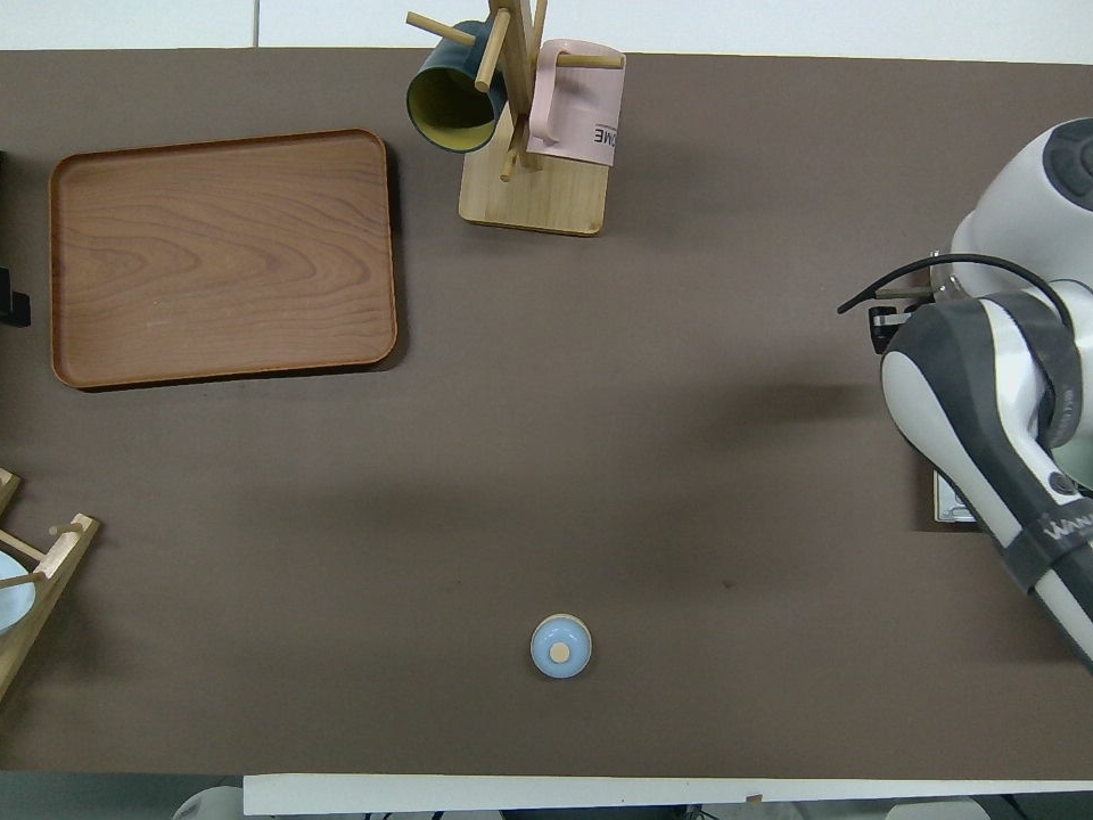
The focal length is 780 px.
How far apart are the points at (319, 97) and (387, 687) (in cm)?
65.5
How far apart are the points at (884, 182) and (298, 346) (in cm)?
67.5
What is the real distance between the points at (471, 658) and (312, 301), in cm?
42.3
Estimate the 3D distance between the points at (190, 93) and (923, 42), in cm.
83.3
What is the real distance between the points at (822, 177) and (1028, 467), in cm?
55.8
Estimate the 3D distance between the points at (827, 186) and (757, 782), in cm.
65.3
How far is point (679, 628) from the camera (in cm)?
83.3
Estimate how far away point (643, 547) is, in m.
0.84
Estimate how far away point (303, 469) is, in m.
0.85
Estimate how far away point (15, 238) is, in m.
0.88
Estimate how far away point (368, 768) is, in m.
0.82
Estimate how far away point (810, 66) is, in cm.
88.3
